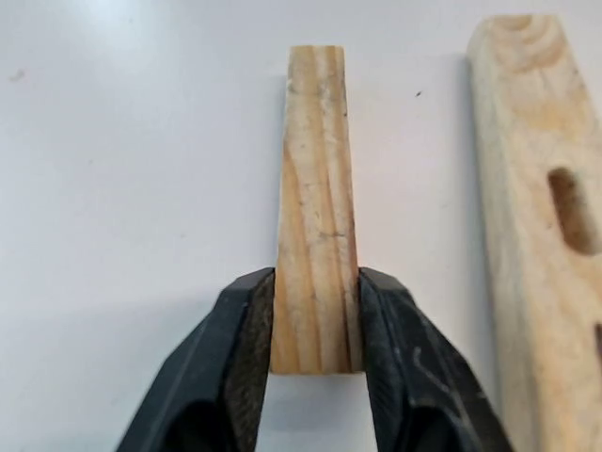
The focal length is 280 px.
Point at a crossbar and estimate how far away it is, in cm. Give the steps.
Position in the image: (314, 169)
Edges: (279, 210), (353, 210)
Span in the image = 353 - 279 = 74 px
Actual span ≈ 2.7 cm
Depth = focal length · actual span / span in the image = 280 · 2.7 / 74 = 10.2 cm
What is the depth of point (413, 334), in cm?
6.5
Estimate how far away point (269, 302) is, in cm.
8.9
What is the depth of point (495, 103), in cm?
11.6
